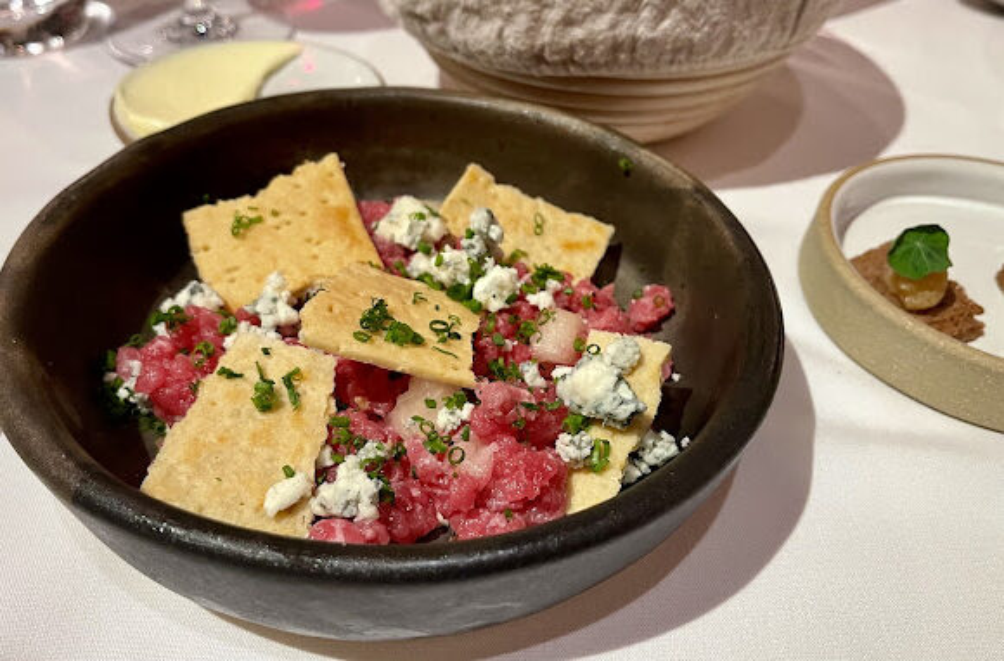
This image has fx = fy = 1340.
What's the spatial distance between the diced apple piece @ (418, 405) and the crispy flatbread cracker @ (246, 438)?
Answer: 0.045 m
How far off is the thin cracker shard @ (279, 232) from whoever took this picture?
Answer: 0.387 m
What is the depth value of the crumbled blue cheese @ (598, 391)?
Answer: 0.332 m
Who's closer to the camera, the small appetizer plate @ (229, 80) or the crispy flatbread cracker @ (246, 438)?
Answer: the crispy flatbread cracker
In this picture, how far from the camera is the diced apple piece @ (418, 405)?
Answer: 0.344 m
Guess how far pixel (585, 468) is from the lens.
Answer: 0.329 m
